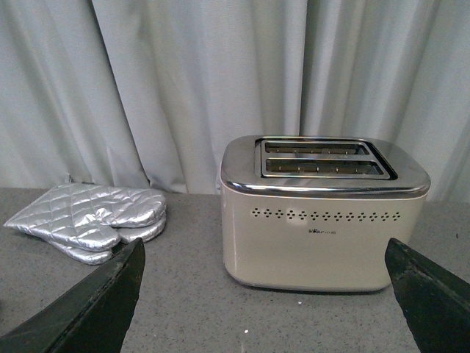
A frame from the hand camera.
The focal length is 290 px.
<question>I need the approach-axis distance from the fingertips to the toaster at pixel [313, 206].
(a) 190 mm (b) 343 mm (c) 105 mm (d) 621 mm</question>
<answer>a</answer>
<question>How far sideways must you move the gripper to be aligned with the toaster at pixel [313, 206]?
(a) 78 mm to the right (b) 78 mm to the left</question>
<answer>a</answer>
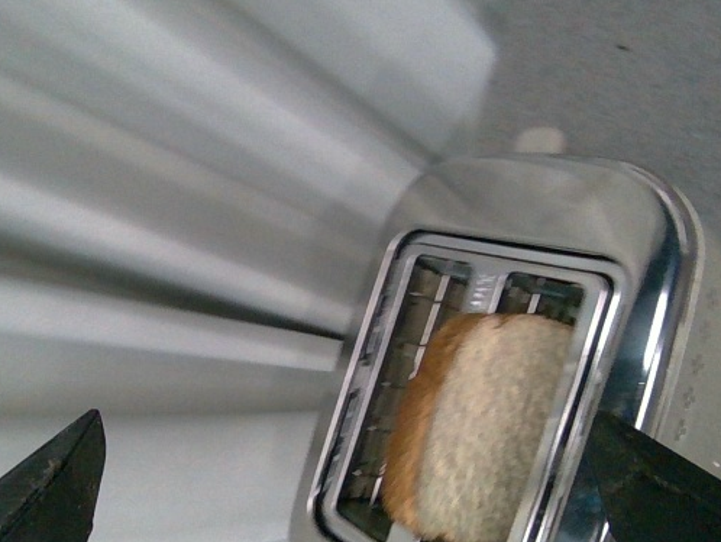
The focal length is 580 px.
<question>I need the approach-axis distance from the fingertips to the toaster at pixel [589, 245].
(a) 131 mm (b) 61 mm</question>
<answer>a</answer>
<question>How far sideways must you move the gripper to be aligned with the toaster at pixel [589, 245]?
(a) 112 mm to the right (b) 112 mm to the left</question>
<answer>a</answer>
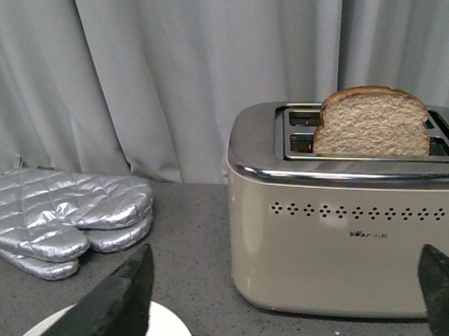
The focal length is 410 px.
<question>I need the approach-axis distance from the fingertips to the toaster at pixel [331, 230].
(a) 75 mm (b) 308 mm (c) 192 mm (d) 120 mm</question>
<answer>c</answer>
<question>How far sideways must you move the gripper to be aligned with the toaster at pixel [331, 230]?
(a) 64 mm to the left (b) 64 mm to the right</question>
<answer>b</answer>
